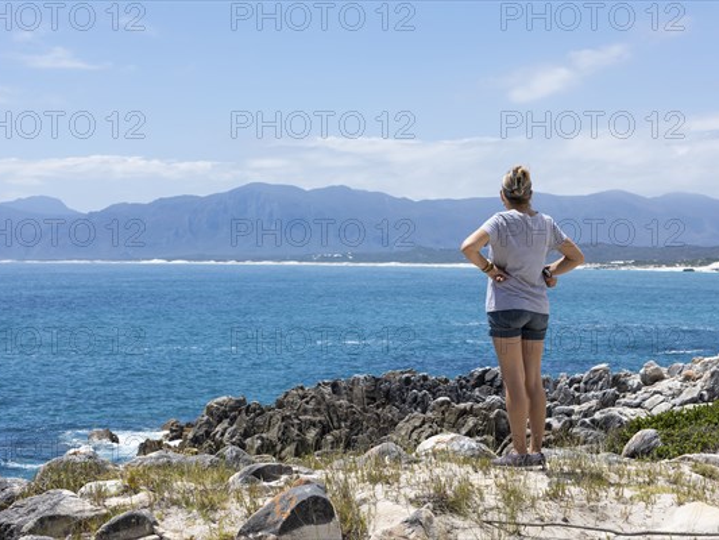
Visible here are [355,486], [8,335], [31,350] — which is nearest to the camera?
[355,486]

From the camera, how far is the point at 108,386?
1593 inches

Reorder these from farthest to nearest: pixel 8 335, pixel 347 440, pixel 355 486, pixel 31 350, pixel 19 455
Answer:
pixel 8 335 → pixel 31 350 → pixel 19 455 → pixel 347 440 → pixel 355 486

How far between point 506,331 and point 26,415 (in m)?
28.6

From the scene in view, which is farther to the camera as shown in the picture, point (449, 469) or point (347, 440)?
point (347, 440)

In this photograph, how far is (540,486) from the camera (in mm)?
7775

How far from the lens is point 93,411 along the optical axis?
33605 millimetres

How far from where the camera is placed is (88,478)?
9184 mm

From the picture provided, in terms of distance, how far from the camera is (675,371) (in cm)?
2911

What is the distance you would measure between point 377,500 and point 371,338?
56.2 meters

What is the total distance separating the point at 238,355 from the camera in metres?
53.4

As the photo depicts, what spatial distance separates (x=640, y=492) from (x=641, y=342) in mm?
55061

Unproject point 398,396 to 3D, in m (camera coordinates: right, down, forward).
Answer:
(1.23, 3.97, 26.65)

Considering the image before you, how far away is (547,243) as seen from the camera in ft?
27.1

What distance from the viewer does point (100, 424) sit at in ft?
100

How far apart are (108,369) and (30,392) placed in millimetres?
8828

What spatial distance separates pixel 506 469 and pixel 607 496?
1.12 meters

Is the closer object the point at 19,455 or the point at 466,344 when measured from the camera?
the point at 19,455

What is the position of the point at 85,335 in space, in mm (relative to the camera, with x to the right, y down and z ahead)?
(-21739, 5197, 67275)

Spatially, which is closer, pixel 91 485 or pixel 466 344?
pixel 91 485

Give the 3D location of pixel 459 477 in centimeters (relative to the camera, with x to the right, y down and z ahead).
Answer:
(95, 198, 808)

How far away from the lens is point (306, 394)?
26319mm

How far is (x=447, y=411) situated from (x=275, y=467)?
40.5 ft
